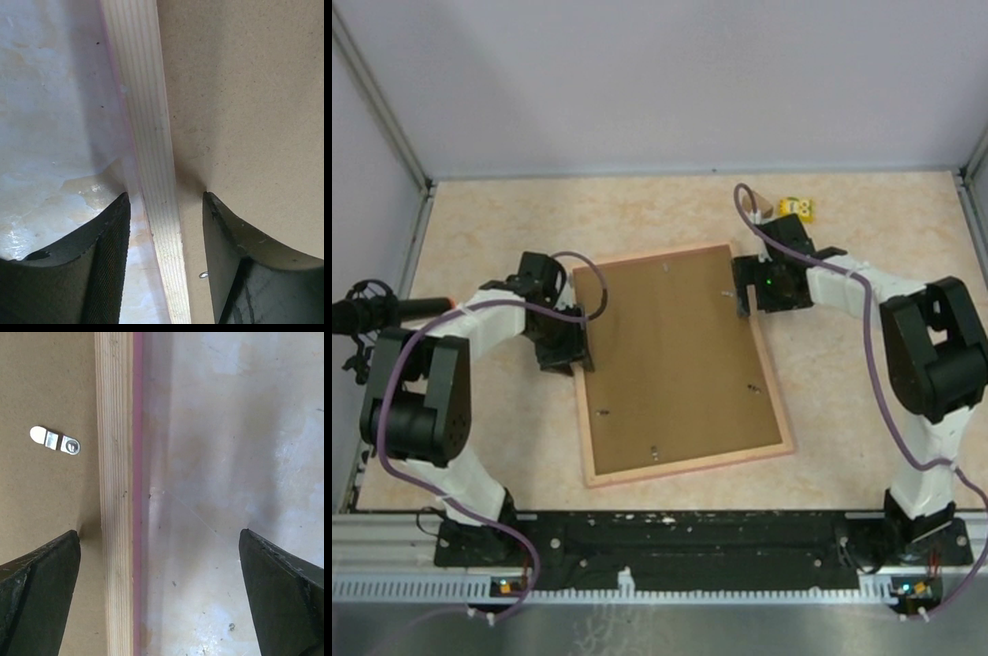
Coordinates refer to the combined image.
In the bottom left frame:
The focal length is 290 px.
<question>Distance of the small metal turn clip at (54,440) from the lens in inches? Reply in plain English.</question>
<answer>That's 5.7 inches.</answer>
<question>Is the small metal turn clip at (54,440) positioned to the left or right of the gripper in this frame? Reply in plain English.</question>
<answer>I'd say left.</answer>
